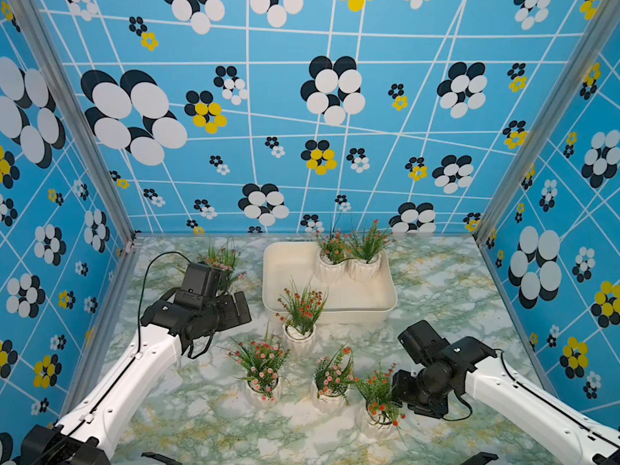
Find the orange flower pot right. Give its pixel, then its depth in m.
(376, 237), 1.031 m
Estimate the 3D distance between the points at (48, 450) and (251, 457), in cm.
47.5
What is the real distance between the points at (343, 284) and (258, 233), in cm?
35.5
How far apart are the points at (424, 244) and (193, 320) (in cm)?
89.3
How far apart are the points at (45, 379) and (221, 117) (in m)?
0.77
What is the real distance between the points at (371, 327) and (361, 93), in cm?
61.0
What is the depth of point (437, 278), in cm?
111.7
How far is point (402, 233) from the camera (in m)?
1.26
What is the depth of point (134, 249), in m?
1.22
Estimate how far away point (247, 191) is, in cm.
114.7
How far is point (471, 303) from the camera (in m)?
1.06
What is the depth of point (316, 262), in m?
1.07
